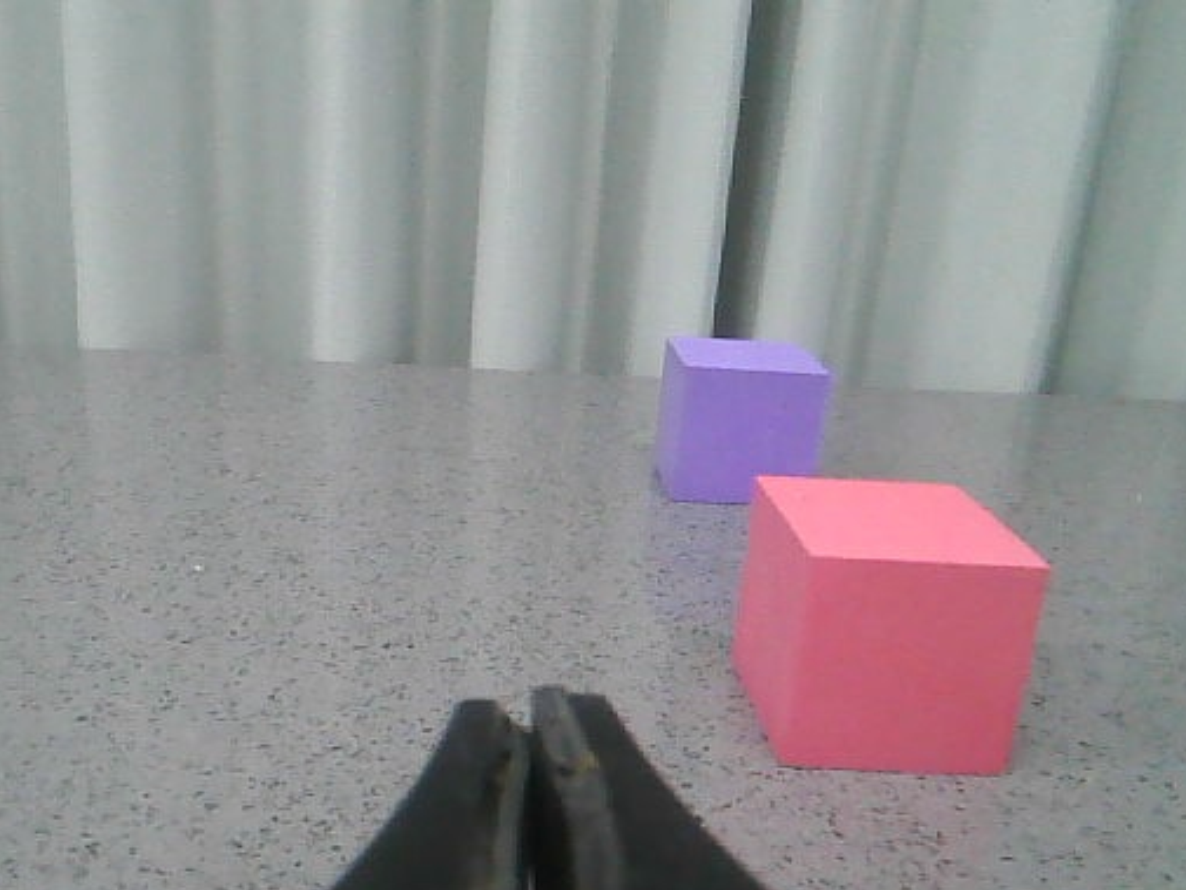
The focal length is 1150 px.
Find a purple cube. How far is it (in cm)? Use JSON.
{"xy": [740, 400], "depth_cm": 48.0}
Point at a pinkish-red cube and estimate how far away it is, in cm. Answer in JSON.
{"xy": [891, 597], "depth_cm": 28.6}
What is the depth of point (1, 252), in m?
0.710
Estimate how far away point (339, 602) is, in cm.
37.9
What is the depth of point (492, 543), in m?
0.436
